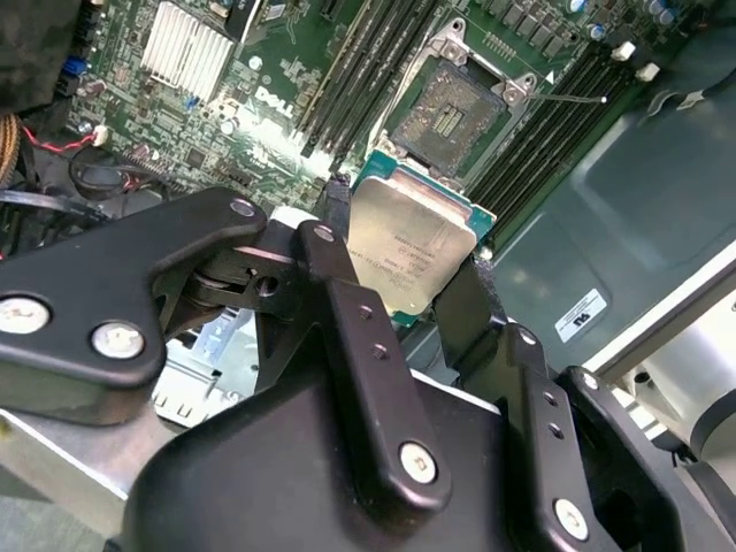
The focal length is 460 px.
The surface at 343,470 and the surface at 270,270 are 5.1 cm apart.
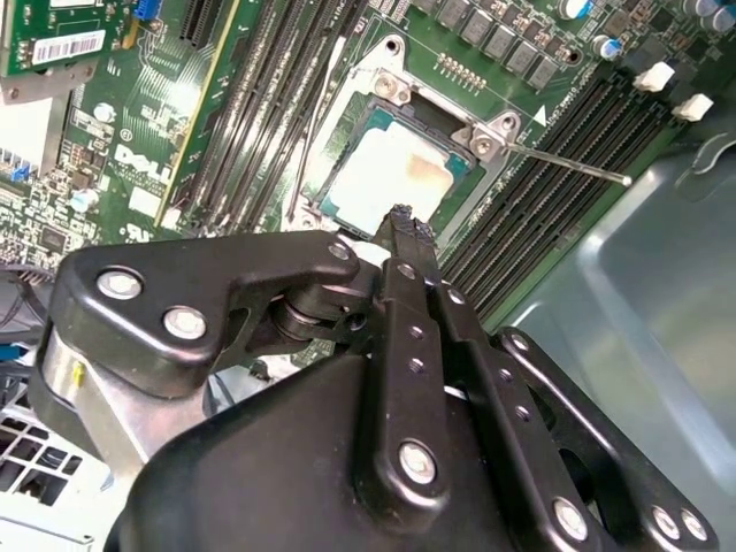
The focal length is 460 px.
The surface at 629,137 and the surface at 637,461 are 14.0 cm apart.
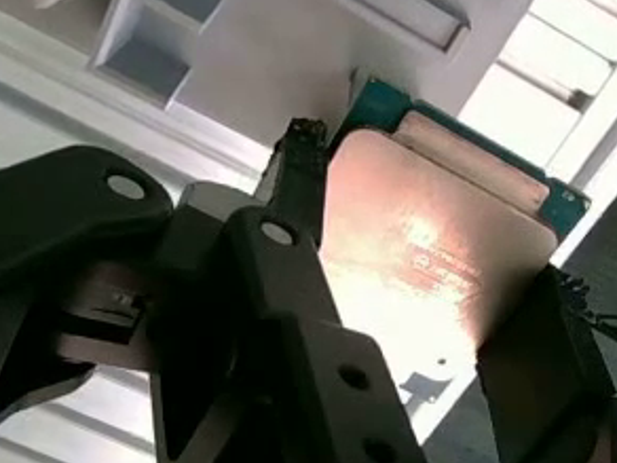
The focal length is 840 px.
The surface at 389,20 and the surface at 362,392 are 27.1 cm apart.
